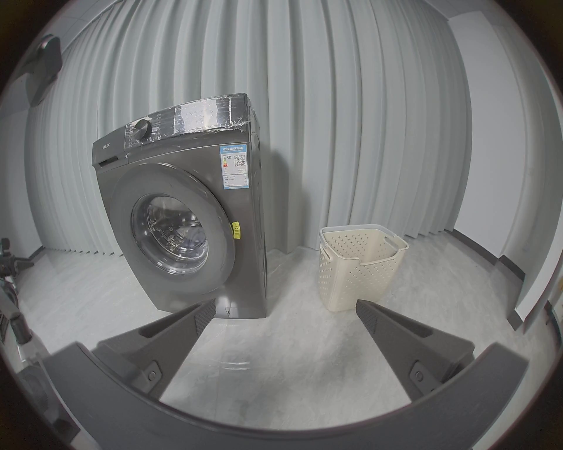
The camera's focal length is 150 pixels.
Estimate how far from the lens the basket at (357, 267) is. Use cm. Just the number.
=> 53.3
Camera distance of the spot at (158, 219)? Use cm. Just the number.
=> 48.4
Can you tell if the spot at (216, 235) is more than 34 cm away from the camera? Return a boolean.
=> true
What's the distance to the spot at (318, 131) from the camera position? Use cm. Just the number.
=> 81.0
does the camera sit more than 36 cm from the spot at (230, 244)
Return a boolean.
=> true
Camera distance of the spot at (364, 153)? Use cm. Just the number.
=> 87.2
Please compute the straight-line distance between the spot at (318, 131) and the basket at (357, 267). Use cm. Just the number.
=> 77.5
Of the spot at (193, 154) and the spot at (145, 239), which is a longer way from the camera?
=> spot at (145, 239)
